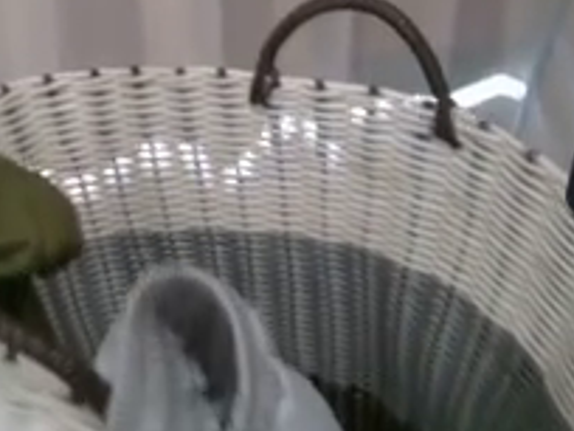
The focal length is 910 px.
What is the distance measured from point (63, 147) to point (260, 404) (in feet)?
1.361

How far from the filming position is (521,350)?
64.3 centimetres

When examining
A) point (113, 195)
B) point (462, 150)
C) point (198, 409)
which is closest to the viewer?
point (198, 409)

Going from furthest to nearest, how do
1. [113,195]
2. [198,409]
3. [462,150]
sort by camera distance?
[113,195] > [462,150] > [198,409]

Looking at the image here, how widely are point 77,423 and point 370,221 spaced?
331 mm

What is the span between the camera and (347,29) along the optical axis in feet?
4.570

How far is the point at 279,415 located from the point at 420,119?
304 millimetres

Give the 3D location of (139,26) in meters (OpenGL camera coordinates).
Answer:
(-0.215, 0.273, -1.301)

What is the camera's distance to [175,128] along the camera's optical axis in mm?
711

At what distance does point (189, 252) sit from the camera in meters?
0.773

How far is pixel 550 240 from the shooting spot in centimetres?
58.2

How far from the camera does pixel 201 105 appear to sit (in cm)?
69.3

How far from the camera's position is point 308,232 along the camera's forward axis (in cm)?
73.6

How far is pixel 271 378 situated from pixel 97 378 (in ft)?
0.264

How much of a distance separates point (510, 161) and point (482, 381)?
18.3 cm

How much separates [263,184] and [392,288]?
5.01 inches

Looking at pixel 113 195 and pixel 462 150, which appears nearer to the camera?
pixel 462 150

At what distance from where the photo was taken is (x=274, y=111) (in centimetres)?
67.0

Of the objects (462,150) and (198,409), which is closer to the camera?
(198,409)

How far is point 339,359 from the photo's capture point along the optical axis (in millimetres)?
805

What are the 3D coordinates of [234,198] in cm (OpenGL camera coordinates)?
(-4.3, 1.4, -73.7)

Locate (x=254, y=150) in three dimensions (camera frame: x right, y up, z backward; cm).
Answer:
(-2.6, 4.9, -70.2)
